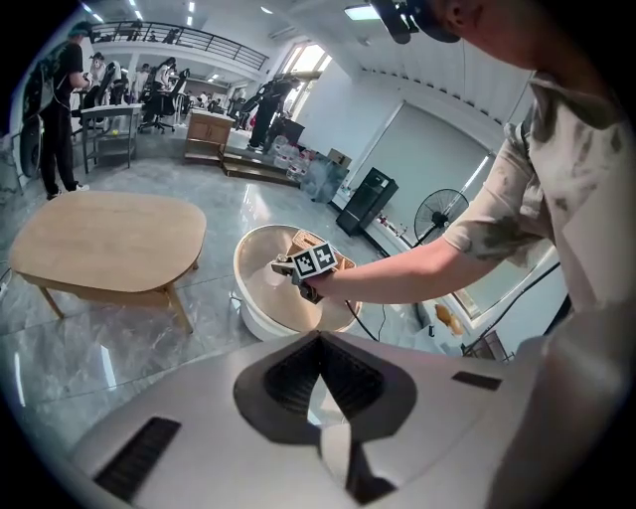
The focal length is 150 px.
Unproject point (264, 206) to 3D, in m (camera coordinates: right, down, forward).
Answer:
(-0.679, -0.624, 1.791)

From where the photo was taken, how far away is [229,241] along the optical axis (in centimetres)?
113.5

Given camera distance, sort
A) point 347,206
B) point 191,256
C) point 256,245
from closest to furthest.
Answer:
point 191,256 < point 256,245 < point 347,206

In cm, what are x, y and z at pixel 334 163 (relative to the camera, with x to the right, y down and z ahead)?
(27.6, -158.9, 234.5)

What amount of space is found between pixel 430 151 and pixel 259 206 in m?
2.858

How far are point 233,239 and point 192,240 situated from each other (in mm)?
771

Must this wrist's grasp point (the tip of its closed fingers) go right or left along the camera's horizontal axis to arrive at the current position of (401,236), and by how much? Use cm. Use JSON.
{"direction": "right", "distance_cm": 147.4}

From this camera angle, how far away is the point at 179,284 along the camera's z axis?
27.65 inches

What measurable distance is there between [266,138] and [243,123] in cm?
347.9

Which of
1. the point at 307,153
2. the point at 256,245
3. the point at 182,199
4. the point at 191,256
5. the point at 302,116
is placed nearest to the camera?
the point at 191,256

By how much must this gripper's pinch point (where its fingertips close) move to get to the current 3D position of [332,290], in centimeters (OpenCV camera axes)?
(2.6, 3.4, 25.0)

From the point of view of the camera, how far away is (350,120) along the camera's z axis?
96.82 inches

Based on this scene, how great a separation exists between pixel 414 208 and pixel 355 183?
122.2 cm

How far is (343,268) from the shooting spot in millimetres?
677

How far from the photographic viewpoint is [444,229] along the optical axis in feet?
5.050

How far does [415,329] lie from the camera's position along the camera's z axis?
1538 mm

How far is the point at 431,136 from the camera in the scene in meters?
1.783

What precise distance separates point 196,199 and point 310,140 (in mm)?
3061

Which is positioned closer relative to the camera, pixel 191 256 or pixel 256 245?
pixel 191 256

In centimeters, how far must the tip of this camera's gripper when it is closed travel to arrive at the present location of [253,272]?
60.1

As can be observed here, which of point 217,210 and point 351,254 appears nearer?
point 217,210

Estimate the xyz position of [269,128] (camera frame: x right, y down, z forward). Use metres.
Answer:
(-1.151, -3.007, 2.837)

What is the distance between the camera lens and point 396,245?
246.3cm

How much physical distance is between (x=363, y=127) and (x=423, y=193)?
1745 millimetres

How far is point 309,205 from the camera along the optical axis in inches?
99.86

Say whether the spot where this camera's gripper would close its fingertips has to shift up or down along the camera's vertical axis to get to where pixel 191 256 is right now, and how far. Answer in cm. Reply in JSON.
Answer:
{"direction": "up", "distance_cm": 4.8}
